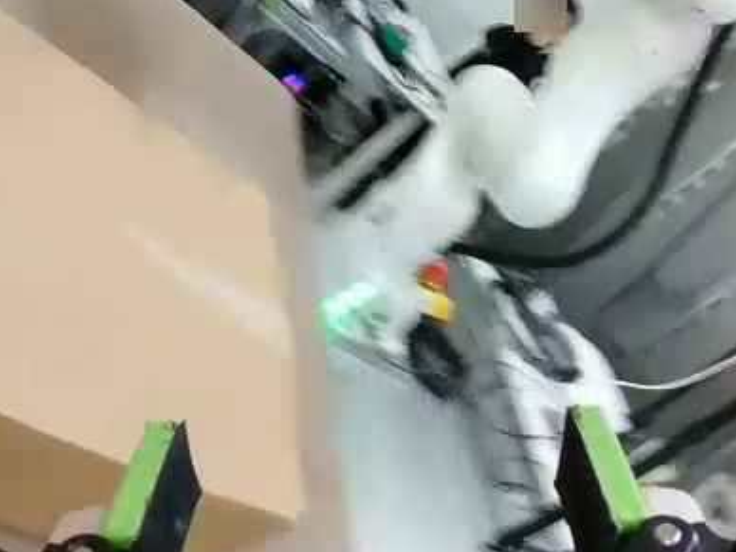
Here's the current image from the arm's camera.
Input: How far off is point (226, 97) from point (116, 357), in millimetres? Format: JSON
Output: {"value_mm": 528}
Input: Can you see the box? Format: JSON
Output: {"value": true}
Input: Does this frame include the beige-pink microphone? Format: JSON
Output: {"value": false}
